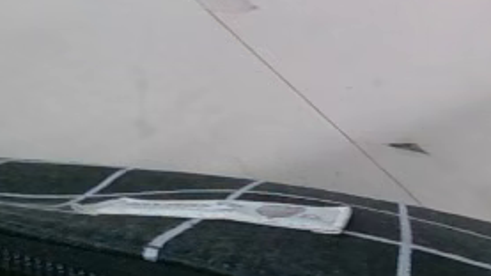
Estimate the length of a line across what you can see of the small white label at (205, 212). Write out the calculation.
Physical span ≈ 5.4 cm
Edge pixels: (73, 206), (347, 220)
Span in the image = sqrt((347 - 73)^2 + (220 - 206)^2) = 274 px
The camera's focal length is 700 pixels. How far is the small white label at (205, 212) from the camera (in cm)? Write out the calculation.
Depth = focal length * physical span / span in the image = 700 * 5.4 / 274 = 13.8 cm
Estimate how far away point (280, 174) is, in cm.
25.5
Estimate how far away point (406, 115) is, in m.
0.279
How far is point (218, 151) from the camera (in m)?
0.261
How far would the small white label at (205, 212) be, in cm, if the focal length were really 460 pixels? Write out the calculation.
Depth = focal length * physical span / span in the image = 460 * 5.4 / 274 = 9.1 cm
